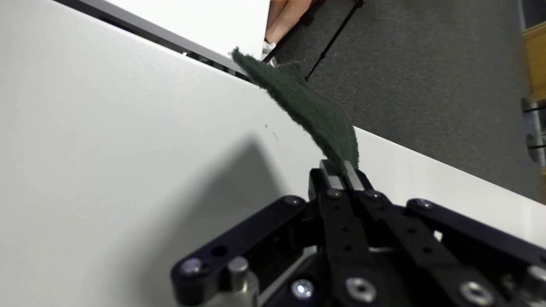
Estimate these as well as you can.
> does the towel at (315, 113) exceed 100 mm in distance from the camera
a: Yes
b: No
a
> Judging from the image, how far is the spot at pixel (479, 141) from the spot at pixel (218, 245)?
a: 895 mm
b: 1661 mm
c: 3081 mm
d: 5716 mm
c
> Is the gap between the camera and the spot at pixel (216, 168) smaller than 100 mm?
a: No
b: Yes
a
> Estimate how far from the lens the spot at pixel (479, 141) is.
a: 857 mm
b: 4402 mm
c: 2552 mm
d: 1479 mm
c
